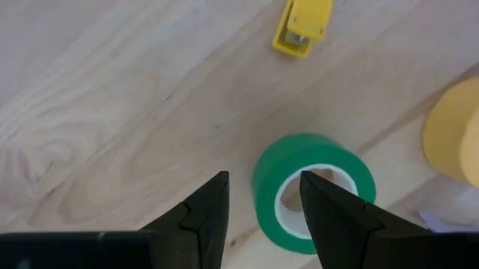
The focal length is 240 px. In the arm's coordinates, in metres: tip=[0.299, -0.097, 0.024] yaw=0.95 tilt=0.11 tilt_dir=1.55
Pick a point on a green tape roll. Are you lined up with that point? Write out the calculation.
Green tape roll: at (303, 152)
Spot straight below the gripper: (255, 158)
Offset right in the picture ≈ 0.021 m
Offset up in the picture ≈ 0.009 m
Picture right, in the arm's axes = (cos(yaw), sin(yaw)) = (cos(0.95), sin(0.95)) = (0.582, 0.813)
Picture up, in the arm's axes = (-sin(yaw), cos(yaw)) = (-0.813, 0.582)
Move = offset right * picture right + offset up * picture up = 0.021 * (0.582, 0.813) + 0.009 * (-0.813, 0.582) = (0.005, 0.022) m
Goal = tip + move = (0.299, -0.097) + (0.005, 0.022) = (0.304, -0.075) m
Distance to move = sqrt(0.005^2 + 0.022^2) = 0.023 m
Lined up (within 0.02 m)? 0.023 >= 0.02, so no
